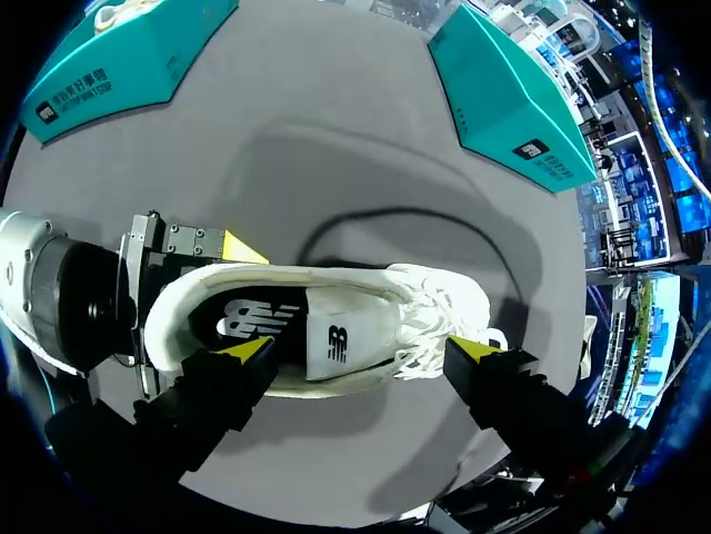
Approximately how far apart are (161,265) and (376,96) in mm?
323

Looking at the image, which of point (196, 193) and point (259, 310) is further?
point (196, 193)

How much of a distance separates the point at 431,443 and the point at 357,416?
13.5 cm

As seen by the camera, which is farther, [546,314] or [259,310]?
[546,314]

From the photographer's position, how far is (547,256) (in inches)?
14.77

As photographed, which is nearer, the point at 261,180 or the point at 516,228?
the point at 261,180

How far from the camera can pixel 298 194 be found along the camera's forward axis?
0.714 feet

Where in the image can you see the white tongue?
(339, 335)

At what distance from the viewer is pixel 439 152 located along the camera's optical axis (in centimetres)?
29.0

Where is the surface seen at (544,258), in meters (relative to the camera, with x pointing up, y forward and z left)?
(-0.005, 0.371, -0.374)

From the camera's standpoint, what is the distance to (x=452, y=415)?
25.3cm

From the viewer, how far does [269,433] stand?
176 mm

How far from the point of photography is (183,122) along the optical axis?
0.579ft

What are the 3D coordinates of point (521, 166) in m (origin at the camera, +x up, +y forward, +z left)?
(0.165, 0.335, -0.295)

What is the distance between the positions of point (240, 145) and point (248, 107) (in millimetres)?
55

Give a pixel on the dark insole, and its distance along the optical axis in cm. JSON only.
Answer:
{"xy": [257, 318], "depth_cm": 15.3}

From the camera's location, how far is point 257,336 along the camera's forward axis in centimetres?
15.1

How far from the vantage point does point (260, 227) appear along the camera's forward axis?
0.662 feet

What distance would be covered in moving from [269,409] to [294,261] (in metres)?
0.150
